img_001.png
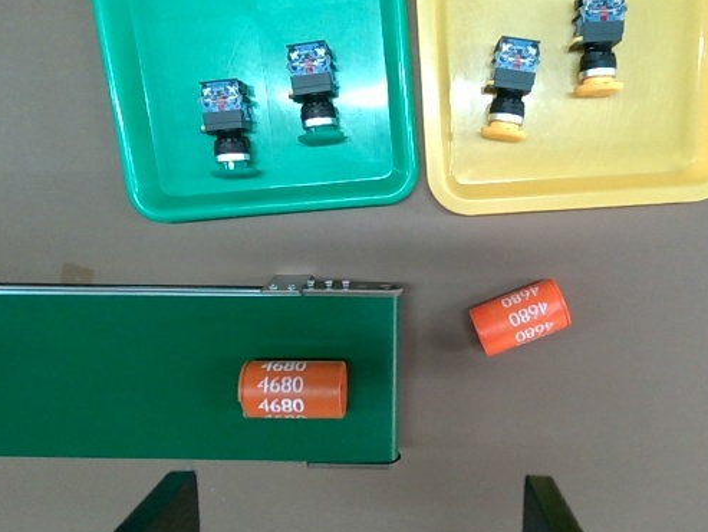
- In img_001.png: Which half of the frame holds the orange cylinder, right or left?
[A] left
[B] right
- [B]
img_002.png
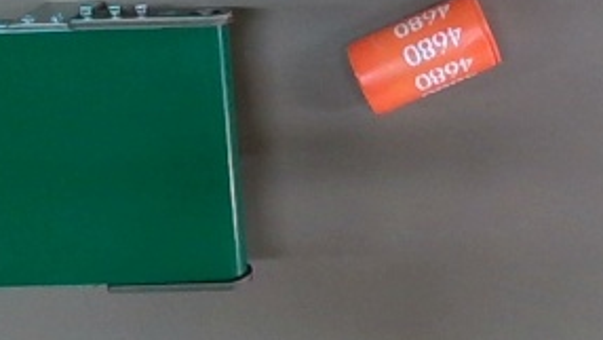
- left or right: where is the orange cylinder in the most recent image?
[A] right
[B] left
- [A]
